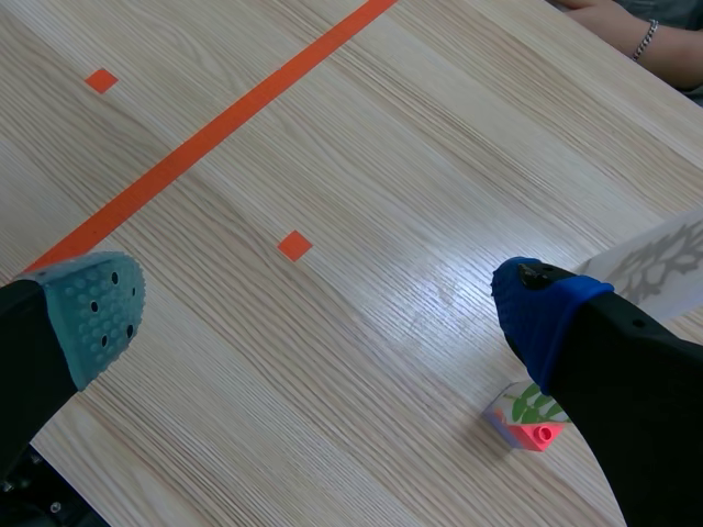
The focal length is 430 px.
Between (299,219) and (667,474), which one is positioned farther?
(299,219)

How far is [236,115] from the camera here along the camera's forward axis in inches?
14.20

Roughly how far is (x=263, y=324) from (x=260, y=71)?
0.739 ft

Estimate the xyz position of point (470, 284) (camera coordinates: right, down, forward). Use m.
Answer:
(0.089, 0.018, 0.340)

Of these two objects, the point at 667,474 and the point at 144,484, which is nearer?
the point at 667,474

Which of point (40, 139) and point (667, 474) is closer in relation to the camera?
point (667, 474)

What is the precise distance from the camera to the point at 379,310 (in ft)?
1.06

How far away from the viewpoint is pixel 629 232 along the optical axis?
1.232 feet

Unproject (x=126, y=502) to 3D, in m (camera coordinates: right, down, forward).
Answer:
(-0.143, 0.149, 0.263)

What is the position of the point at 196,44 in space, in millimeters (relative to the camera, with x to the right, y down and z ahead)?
(-145, -194, 379)

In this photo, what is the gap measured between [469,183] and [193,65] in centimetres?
26.1

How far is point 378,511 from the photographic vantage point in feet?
0.92

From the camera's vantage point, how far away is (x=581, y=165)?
1.285 feet

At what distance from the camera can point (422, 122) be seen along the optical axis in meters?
0.38

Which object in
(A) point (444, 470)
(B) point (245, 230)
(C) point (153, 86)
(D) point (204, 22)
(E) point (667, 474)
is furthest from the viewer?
(D) point (204, 22)

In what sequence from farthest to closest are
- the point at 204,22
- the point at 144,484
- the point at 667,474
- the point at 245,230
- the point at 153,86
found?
1. the point at 204,22
2. the point at 153,86
3. the point at 245,230
4. the point at 144,484
5. the point at 667,474

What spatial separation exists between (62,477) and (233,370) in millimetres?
119

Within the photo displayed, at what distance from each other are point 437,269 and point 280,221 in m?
0.13

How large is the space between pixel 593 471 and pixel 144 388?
319 millimetres

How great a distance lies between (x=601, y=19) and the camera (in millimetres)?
486

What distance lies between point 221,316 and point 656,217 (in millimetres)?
384

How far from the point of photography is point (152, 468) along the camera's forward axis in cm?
27.0

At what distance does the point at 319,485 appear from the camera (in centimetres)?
28.0
